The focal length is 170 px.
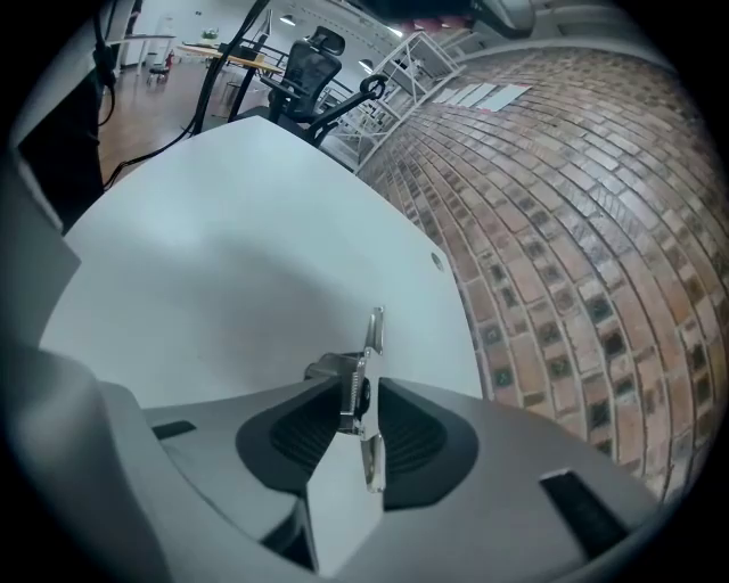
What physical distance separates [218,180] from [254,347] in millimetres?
186

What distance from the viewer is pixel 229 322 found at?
108 mm

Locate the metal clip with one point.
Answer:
(374, 333)

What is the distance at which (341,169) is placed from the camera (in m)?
0.307

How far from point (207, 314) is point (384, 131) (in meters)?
2.585

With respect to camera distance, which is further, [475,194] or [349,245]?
[475,194]

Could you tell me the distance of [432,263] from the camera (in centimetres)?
38.7

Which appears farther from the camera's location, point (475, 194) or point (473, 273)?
point (475, 194)

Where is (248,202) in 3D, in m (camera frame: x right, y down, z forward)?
(-0.126, -0.094, 0.154)

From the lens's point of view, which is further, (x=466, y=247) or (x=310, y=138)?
(x=310, y=138)

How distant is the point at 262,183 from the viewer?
0.174 m

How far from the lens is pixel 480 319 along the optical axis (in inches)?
14.18

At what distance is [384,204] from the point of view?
360mm

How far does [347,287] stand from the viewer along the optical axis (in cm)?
19.4

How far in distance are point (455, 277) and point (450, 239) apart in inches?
5.70

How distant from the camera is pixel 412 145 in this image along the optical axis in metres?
1.056

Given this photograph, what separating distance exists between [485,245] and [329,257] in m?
0.445

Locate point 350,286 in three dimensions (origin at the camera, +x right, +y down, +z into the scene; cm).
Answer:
(-1.6, -0.2, 19.8)
